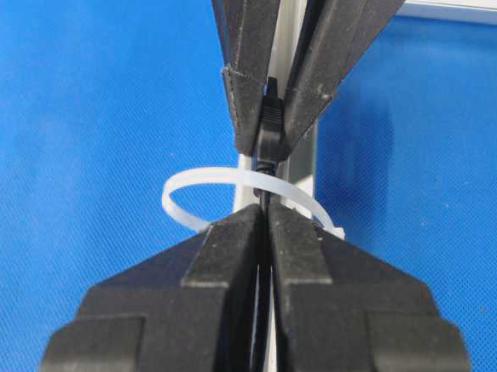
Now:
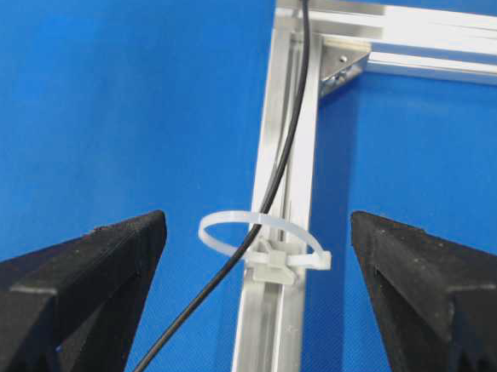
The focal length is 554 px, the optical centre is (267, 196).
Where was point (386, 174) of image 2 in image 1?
[409, 137]
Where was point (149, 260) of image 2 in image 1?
on the gripper
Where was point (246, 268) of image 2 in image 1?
hidden
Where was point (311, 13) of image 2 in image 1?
out of view
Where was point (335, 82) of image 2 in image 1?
hidden
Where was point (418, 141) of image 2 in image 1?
[447, 98]
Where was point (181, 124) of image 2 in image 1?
[152, 81]
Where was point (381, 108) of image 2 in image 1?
[399, 59]
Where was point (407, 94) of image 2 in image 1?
[430, 42]
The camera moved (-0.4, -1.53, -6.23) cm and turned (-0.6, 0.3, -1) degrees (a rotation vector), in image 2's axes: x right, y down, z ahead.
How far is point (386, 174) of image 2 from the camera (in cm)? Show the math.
Same point in image 1: (409, 137)
Lens distortion: small
Without the rotation = (409, 137) rotated by (0.6, -0.3, 1) degrees = (407, 134)
Parallax in y = 134 - 174 = -40 px
Pixels from centre = 134 - 196 = -62 px
Depth = (focal length · move down - pixels from centre · move ahead) / parallax = (554 · (-1.53) - (-62) · (-6.23)) / (-40) = (-847.62 - 386.26) / (-40) = -1233.88 / (-40) = 30.8 cm
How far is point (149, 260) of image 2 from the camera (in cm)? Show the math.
Same point in image 1: it moves with the camera, so can't triangulate
Depth ≈ 13.8 cm
